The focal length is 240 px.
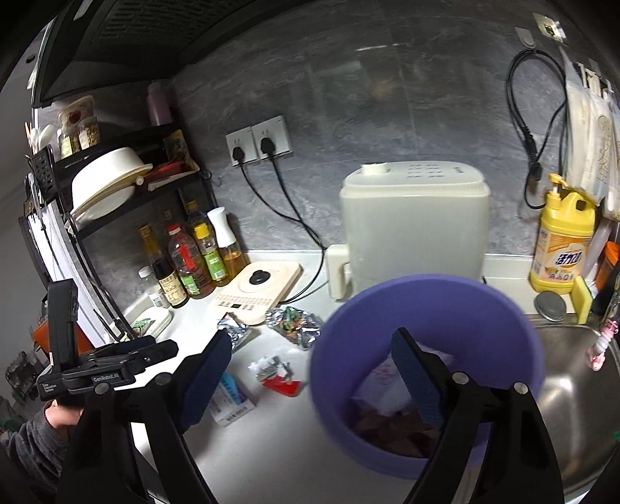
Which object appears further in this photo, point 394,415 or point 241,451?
point 241,451

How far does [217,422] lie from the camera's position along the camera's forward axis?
27.3 cm

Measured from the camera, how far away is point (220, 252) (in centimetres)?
64.3

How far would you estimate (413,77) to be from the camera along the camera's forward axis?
1.002 ft

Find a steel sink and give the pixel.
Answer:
(573, 395)

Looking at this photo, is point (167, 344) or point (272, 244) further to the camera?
point (272, 244)

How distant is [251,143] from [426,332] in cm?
52.3

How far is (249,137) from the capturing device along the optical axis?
49.5 cm

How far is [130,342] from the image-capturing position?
0.755 feet

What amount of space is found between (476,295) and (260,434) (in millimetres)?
321

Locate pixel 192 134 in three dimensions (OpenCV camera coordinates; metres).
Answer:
(-0.341, -0.378, 0.554)

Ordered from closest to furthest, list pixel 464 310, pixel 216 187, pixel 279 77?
pixel 464 310, pixel 279 77, pixel 216 187

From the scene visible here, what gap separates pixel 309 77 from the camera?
378 mm

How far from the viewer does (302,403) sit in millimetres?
307

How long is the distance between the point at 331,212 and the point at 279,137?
0.207 meters

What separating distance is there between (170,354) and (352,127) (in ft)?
1.557

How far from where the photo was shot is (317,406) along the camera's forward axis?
143 millimetres

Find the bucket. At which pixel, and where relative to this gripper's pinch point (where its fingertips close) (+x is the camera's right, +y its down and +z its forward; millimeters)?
(426, 310), offset (127, 13, 110)

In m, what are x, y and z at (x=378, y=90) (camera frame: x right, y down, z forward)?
(0.127, -0.328, 0.349)
